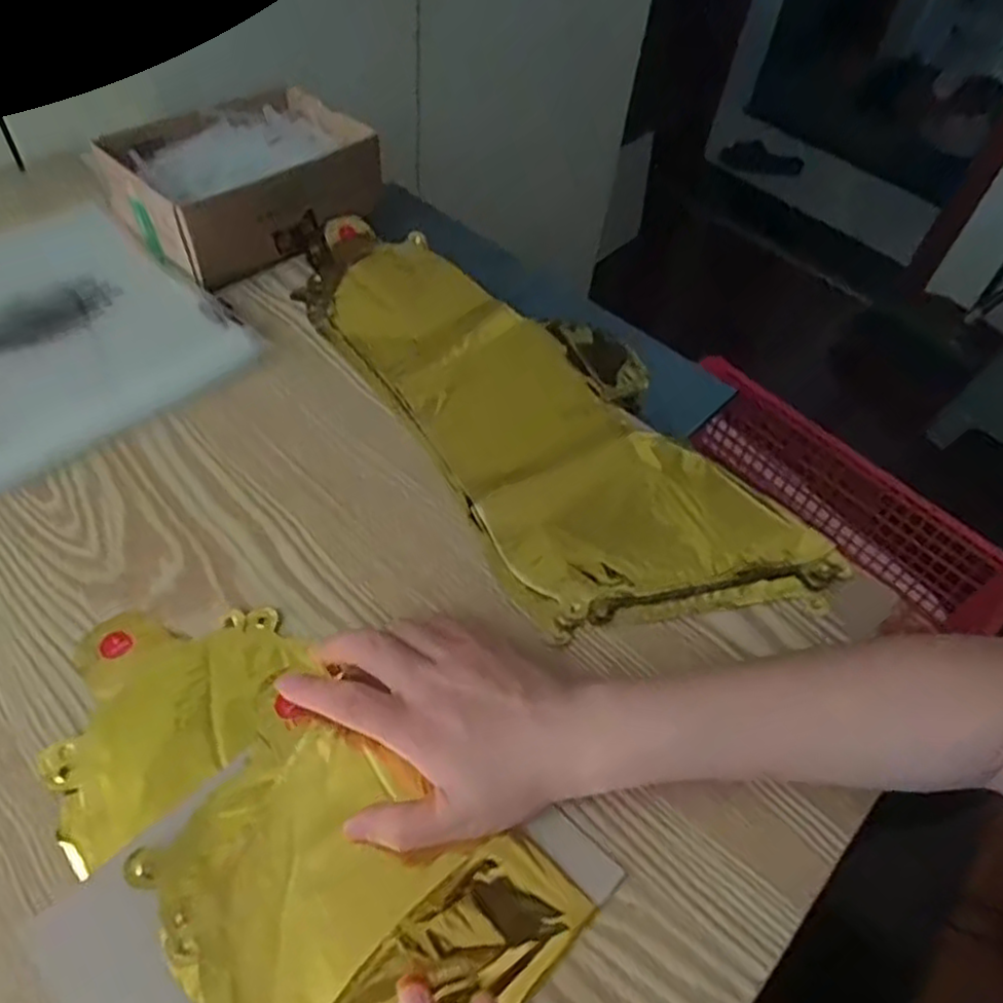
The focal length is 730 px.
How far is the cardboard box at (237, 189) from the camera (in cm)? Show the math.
Edge pixels: (113, 209), (379, 136)
True span: about 22.4 cm
Apparent span = sqrt((379 - 113)^2 + (209 - 136)^2) = 276 px
Depth = focal length * true span / apparent span = 730 * 22.4 / 276 = 59.2 cm
